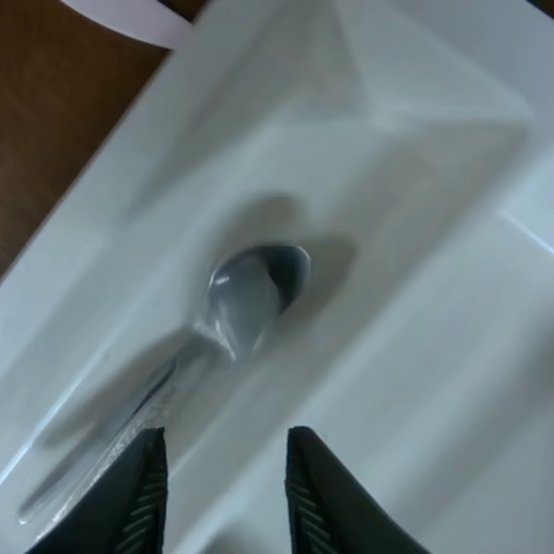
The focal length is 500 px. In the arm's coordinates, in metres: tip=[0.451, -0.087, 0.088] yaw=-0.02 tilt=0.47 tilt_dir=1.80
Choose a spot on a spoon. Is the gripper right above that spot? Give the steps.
Spoon: at (257, 282)
Going straight down, the gripper lands at: (259, 369)
Error right in the image ≈ -0.001 m
Error up in the image ≈ 0.033 m
Image right, in the arm's axes = (cos(yaw), sin(yaw)) = (cos(-0.02), sin(-0.02)) = (1.000, -0.020)
Image up, in the arm's axes = (-sin(yaw), cos(yaw)) = (0.020, 1.000)
Move = error right · image right + error up · image up = -0.001 · (1.000, -0.020) + 0.033 · (0.020, 1.000) = (0.000, 0.033) m
New position = tip + move = (0.451, -0.087) + (0.000, 0.033) = (0.451, -0.054) m
Distance to move = √(0.000² + 0.033²) = 0.033 m
Lined up (within 0.02 m)? 0.033 ≥ 0.02, so no
